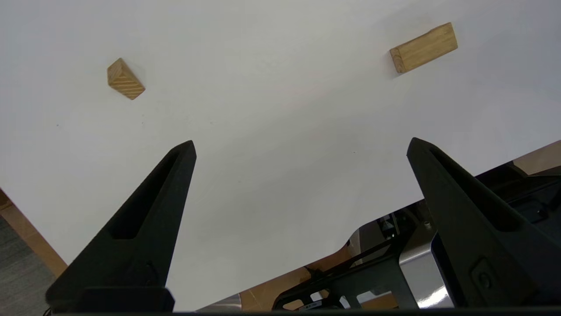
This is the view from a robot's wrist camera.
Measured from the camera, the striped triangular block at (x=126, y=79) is 345mm away.
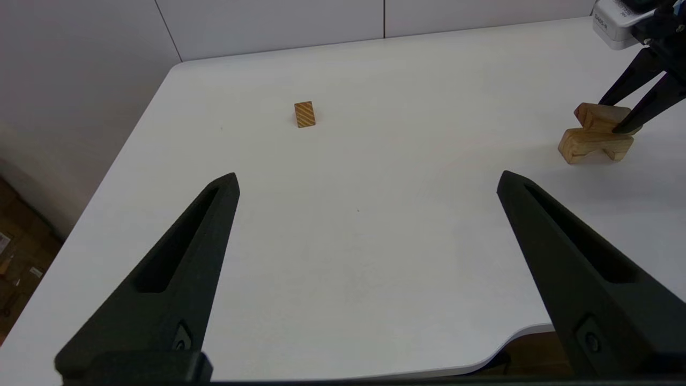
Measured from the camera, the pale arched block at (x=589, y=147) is 375mm away.
